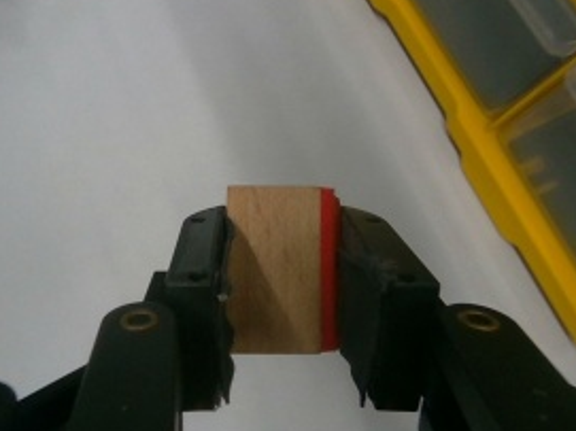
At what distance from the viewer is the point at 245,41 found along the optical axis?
302 millimetres

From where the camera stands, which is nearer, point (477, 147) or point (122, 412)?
point (122, 412)

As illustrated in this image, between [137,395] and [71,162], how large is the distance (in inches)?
9.56

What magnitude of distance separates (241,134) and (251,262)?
198 mm

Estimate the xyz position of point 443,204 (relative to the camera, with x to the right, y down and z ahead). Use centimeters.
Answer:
(9.2, -0.6, 28.9)

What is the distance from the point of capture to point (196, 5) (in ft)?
0.997

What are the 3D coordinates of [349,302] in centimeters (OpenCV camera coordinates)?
(1.1, 1.7, 8.9)

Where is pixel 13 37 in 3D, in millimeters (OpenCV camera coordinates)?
(-176, -115, 279)

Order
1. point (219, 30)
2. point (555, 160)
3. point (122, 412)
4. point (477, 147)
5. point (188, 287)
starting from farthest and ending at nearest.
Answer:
point (219, 30)
point (477, 147)
point (555, 160)
point (188, 287)
point (122, 412)

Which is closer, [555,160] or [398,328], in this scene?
[398,328]

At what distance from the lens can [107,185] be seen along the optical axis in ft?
0.859

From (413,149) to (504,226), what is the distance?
6.8cm

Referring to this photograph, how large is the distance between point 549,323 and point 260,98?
0.213 metres

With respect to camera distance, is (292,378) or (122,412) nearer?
(122,412)

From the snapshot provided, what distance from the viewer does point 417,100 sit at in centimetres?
30.7

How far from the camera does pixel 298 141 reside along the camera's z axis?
287 millimetres

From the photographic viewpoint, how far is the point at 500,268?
0.929 ft

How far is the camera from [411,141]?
29.8cm

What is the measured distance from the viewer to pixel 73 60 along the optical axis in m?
0.280

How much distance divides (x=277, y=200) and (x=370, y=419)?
19.4 centimetres

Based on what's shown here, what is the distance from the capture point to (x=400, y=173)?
0.291 meters

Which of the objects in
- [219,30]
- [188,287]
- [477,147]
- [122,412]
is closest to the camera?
[122,412]
